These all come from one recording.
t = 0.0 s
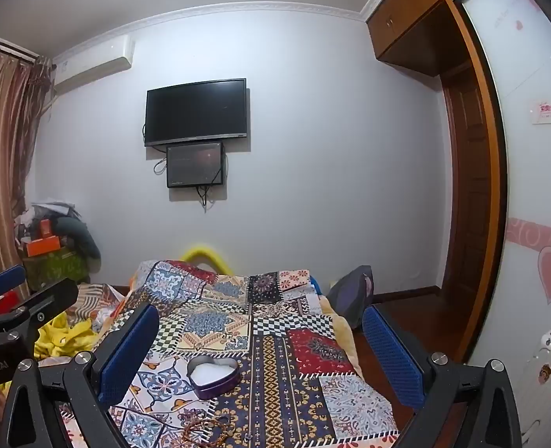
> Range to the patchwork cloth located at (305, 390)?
0.3 m.
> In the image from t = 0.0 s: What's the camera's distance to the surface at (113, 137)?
1.5 m.
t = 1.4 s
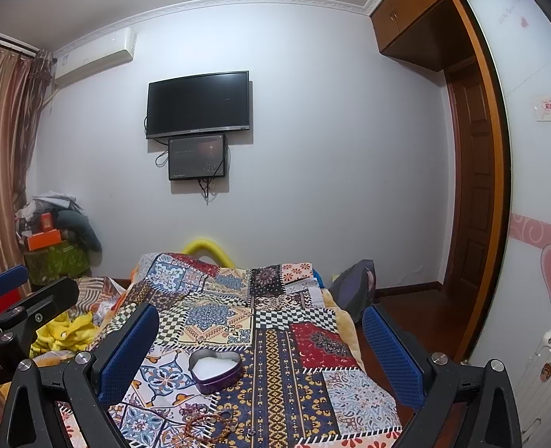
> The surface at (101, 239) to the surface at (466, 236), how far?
3.0 m.
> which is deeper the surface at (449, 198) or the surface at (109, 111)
The surface at (449, 198).
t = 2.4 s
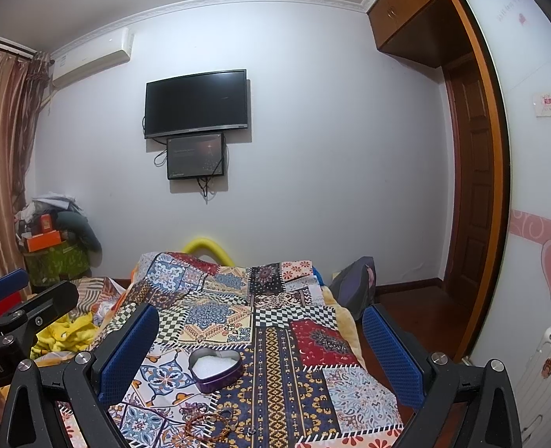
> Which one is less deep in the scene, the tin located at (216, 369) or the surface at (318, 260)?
The tin located at (216, 369).
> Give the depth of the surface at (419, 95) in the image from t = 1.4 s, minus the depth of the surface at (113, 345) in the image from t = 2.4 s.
1.5 m.
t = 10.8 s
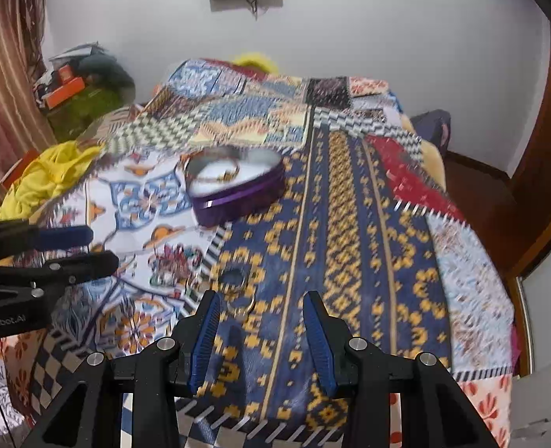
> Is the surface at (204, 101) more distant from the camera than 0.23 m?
Yes.
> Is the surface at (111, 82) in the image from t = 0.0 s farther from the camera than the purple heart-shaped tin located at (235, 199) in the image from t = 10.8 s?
Yes.
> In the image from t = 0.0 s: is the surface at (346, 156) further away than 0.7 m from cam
Yes.
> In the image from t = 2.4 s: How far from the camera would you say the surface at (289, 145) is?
1.6 m.
